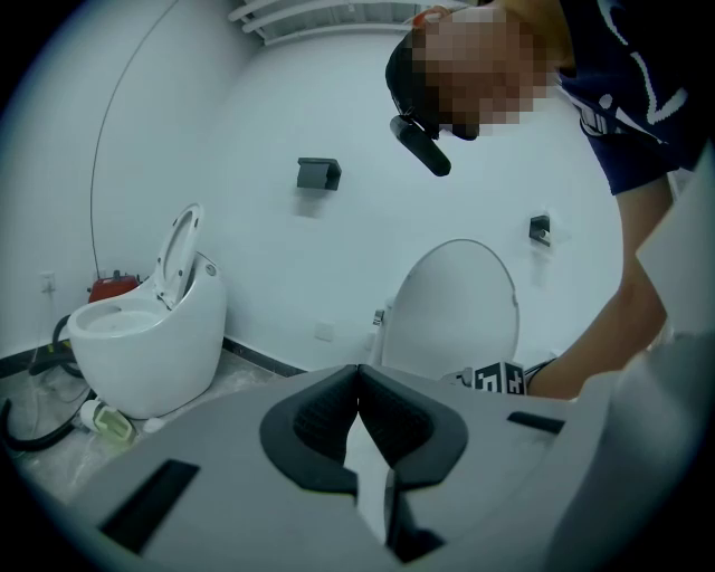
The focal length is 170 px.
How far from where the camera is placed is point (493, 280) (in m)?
0.404

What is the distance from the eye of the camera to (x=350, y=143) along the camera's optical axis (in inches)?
28.68

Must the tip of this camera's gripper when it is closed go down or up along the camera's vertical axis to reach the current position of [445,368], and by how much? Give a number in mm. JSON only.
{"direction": "down", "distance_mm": 174}

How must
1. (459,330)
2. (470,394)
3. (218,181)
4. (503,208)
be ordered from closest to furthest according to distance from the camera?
1. (470,394)
2. (459,330)
3. (503,208)
4. (218,181)

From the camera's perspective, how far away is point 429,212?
2.367 feet

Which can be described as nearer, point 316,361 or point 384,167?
point 384,167

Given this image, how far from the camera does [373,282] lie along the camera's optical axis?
792 millimetres

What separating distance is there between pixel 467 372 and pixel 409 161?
0.899 metres

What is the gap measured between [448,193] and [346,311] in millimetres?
766

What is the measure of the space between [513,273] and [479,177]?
0.527 meters

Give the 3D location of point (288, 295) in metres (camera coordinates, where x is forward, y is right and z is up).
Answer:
(0.860, -0.364, -0.047)

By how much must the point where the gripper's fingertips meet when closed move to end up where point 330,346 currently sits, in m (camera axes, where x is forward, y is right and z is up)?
(0.749, -0.151, -0.267)

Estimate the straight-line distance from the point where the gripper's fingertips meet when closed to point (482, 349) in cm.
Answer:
46.7

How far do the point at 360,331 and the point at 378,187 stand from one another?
2.347ft

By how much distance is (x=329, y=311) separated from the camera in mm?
837

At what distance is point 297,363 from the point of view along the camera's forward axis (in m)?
0.899

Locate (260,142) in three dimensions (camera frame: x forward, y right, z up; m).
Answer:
(0.786, -0.610, 0.916)

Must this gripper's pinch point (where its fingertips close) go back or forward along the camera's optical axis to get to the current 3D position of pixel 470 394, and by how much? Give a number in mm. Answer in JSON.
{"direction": "back", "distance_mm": 47}

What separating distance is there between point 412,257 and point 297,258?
0.570 metres

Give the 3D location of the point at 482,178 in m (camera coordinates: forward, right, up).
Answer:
(0.658, 0.640, 0.557)

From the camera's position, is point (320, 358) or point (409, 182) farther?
point (320, 358)

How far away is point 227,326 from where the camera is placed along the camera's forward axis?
956 mm

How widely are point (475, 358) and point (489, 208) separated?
73.6 centimetres

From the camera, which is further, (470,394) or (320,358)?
(320,358)

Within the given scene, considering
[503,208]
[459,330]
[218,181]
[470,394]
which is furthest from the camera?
[218,181]

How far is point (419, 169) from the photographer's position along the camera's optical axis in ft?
2.300

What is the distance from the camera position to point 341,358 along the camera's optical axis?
0.857 metres
